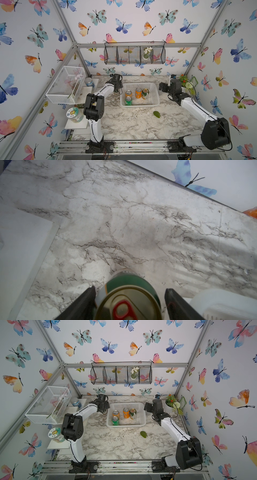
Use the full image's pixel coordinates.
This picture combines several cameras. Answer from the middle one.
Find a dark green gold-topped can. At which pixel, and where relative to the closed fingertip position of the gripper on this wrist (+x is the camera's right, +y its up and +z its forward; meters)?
(127, 296), offset (-0.001, 0.010, -0.024)

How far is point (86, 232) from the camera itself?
19.0 centimetres

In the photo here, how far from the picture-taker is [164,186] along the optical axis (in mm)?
232

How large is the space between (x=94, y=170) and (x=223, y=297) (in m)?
0.31

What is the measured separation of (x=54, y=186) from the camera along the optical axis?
201mm

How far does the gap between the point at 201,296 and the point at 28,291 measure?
0.26m

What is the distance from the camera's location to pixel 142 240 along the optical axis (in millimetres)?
199

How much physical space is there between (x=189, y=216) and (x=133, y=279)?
224 mm

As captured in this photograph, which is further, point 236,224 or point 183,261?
point 236,224

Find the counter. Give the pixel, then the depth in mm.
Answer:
(139, 222), 206 mm

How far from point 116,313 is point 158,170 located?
0.29 m

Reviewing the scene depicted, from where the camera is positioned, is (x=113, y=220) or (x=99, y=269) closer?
(x=99, y=269)

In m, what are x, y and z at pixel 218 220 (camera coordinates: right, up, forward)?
(0.229, 0.052, 0.231)

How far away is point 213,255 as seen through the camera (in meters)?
0.21

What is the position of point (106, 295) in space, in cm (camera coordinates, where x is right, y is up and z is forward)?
(-1.8, -4.0, 7.1)

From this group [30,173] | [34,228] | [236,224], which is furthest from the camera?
[236,224]

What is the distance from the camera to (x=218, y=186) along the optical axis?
0.726 ft

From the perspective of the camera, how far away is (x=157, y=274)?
189 millimetres

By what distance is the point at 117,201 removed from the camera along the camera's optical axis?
0.21 m
